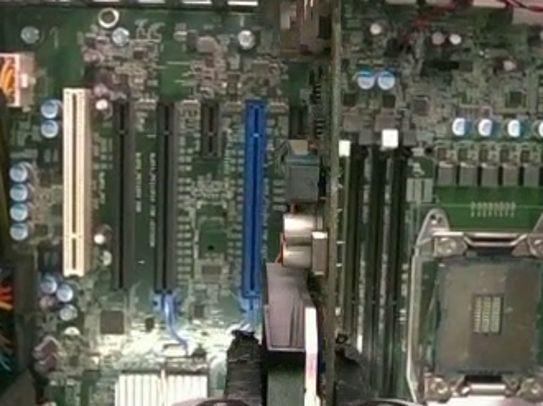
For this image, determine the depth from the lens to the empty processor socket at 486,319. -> 32 cm
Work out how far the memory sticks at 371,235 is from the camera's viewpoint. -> 31 cm
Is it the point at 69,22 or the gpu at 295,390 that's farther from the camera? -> The point at 69,22
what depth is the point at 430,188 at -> 31 cm
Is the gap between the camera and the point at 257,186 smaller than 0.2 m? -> No
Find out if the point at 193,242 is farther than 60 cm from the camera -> No
